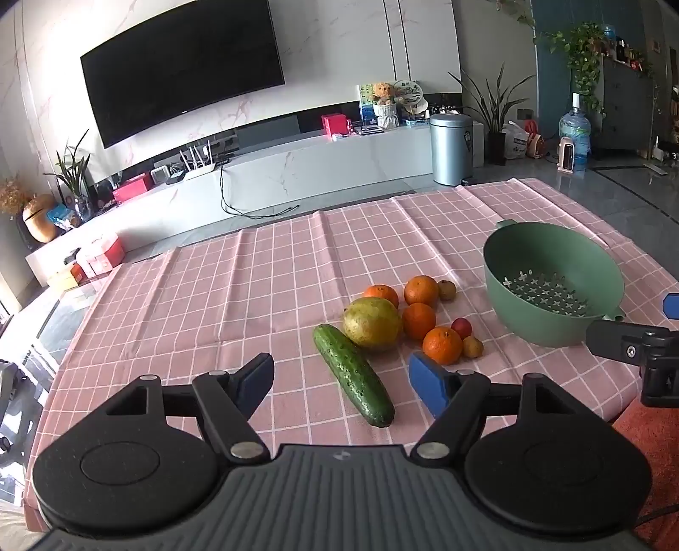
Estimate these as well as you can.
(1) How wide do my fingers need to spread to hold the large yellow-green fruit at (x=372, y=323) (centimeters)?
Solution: 6.6 cm, roughly.
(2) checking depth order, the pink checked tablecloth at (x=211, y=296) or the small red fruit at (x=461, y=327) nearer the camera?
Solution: Pretty sure it's the small red fruit.
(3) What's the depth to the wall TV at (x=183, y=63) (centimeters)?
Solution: Maybe 129.3 cm.
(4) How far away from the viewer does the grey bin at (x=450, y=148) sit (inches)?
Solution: About 60.6 in.
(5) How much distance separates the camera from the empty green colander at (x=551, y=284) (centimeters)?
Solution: Approximately 39.1 cm.
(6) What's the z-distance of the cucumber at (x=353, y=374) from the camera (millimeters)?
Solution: 309 mm.
